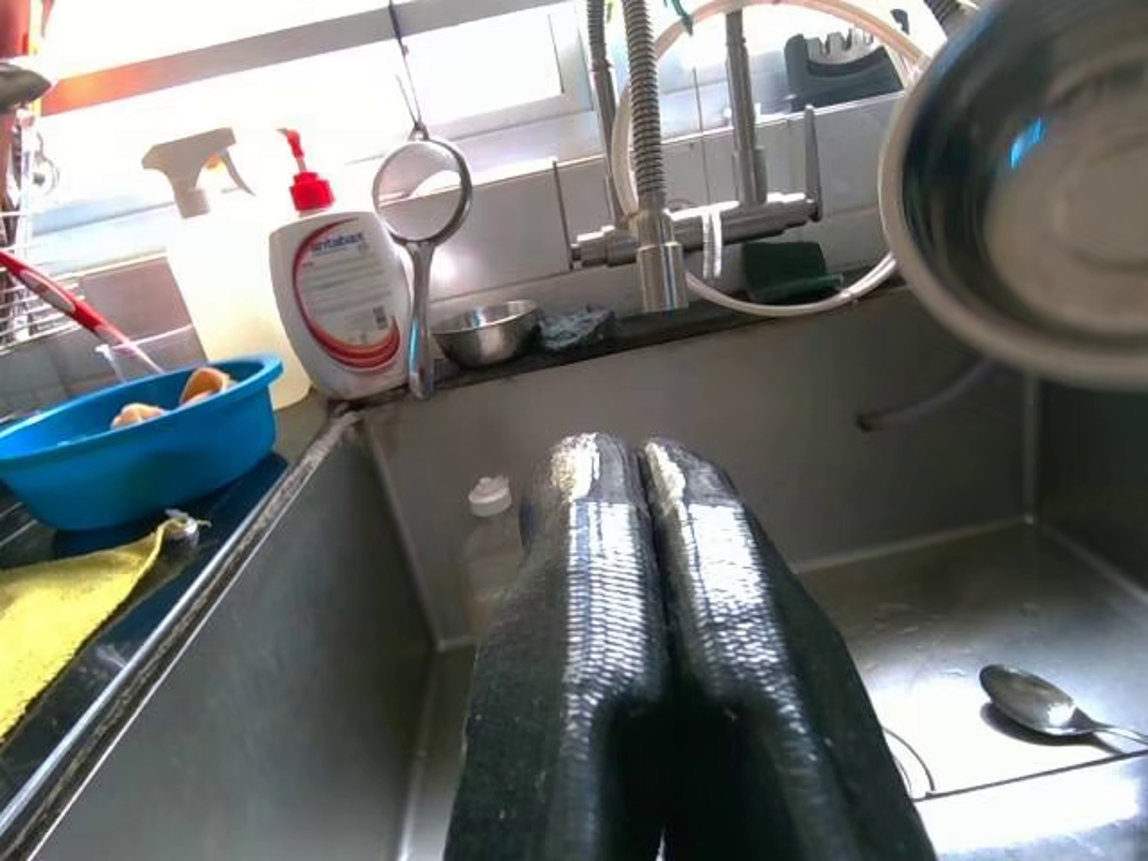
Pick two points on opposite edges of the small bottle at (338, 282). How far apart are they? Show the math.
True size ≈ 19.3 cm
Edge pixels: (288, 132), (376, 394)
Size in pixels = sqrt((376 - 288)^2 + (394 - 132)^2) = 276 px
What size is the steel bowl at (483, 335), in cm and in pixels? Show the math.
True size ≈ 7.4 cm
Edge pixels: (441, 345), (537, 324)
Size in pixels = sqrt((537 - 441)^2 + (345 - 324)^2) = 98 px
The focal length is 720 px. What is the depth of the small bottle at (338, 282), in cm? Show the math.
Depth = focal length * true size / size in pixels = 720 * 19.3 / 276 = 50.3 cm
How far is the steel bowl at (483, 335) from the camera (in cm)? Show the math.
Depth = focal length * true size / size in pixels = 720 * 7.4 / 98 = 54.4 cm
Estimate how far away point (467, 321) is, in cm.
55.8
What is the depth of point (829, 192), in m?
0.558
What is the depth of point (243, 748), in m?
0.288
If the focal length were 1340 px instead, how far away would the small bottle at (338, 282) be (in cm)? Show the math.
Depth = focal length * true size / size in pixels = 1340 * 19.3 / 276 = 93.7 cm
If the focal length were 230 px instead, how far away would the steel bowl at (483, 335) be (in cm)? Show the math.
Depth = focal length * true size / size in pixels = 230 * 7.4 / 98 = 17.4 cm
